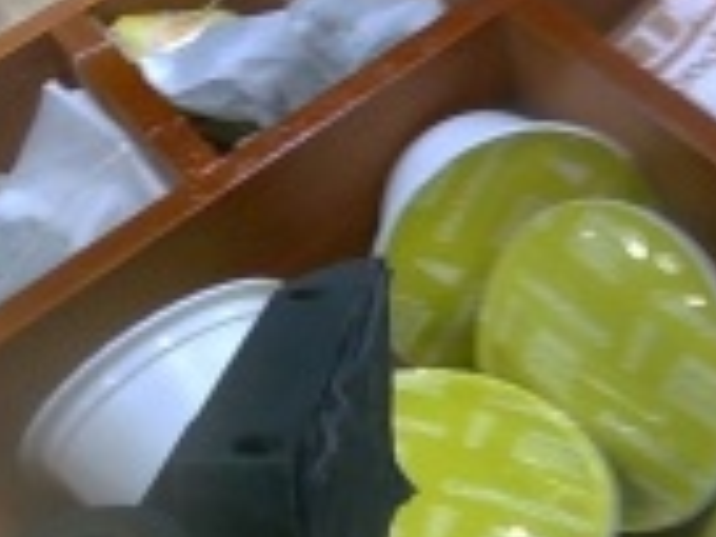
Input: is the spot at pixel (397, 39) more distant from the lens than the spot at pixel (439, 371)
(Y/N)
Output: Y.
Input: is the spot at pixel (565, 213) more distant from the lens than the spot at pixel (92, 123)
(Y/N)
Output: N.
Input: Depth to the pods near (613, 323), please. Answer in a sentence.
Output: In this image, the depth of the pods near (613, 323) is roughly 17.4 centimeters.
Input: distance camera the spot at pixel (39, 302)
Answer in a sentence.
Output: Seen from the camera, the spot at pixel (39, 302) lies at a depth of 19.3 centimeters.
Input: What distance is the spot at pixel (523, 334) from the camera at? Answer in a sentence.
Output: From the lens, the spot at pixel (523, 334) is about 18.9 centimeters away.
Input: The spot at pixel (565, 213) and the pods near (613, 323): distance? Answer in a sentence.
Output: Taking depth into account, the spot at pixel (565, 213) and the pods near (613, 323) are 2.0 centimeters apart.
